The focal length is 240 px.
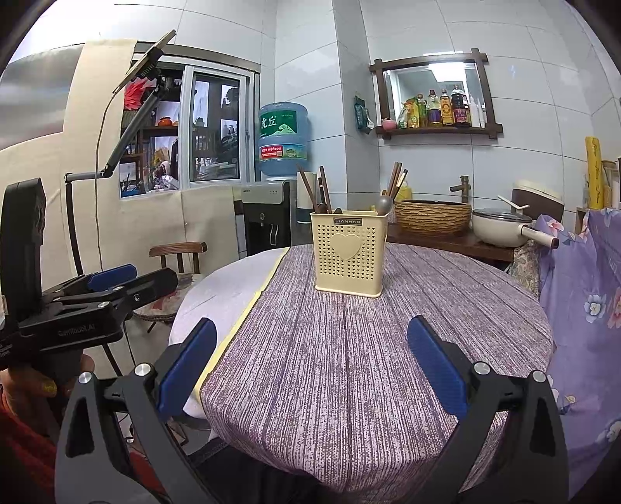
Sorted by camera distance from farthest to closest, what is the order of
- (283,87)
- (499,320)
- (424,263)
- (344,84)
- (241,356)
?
(283,87), (344,84), (424,263), (499,320), (241,356)

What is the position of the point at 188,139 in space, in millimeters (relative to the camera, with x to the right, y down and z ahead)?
(-600, -544, 969)

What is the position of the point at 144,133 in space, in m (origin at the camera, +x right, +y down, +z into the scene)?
(-0.860, -0.604, 0.898)

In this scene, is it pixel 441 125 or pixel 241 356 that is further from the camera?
pixel 441 125

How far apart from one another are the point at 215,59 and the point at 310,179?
0.917 meters

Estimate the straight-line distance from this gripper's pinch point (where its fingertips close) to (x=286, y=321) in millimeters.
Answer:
250

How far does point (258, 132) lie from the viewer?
1257 mm

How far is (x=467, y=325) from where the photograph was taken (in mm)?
304

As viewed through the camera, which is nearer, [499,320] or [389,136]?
[499,320]

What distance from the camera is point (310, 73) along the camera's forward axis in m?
1.085

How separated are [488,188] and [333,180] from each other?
86.4cm

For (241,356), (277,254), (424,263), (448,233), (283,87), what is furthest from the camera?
(283,87)

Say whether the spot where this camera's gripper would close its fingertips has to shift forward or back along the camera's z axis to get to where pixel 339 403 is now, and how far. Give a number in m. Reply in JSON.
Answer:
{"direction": "forward", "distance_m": 0.073}

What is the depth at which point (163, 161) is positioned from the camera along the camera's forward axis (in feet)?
3.334

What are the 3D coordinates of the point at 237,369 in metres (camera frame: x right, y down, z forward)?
(-0.088, 0.144, 0.252)

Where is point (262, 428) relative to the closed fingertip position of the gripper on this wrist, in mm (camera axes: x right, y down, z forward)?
(-46, 126, 41)

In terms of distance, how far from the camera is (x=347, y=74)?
1.025 m

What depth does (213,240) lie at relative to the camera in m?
1.144

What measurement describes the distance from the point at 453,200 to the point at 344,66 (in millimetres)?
957

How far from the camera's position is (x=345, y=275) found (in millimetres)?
450

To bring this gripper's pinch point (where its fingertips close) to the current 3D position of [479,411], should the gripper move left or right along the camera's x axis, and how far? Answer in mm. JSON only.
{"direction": "right", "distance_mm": 49}

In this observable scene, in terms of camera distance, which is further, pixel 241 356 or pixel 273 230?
pixel 273 230

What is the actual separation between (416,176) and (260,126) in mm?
916

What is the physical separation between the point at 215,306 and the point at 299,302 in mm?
159

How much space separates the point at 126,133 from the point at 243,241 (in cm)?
97.6

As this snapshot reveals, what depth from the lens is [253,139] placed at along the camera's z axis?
126.2cm

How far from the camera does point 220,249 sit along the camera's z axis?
1186 millimetres
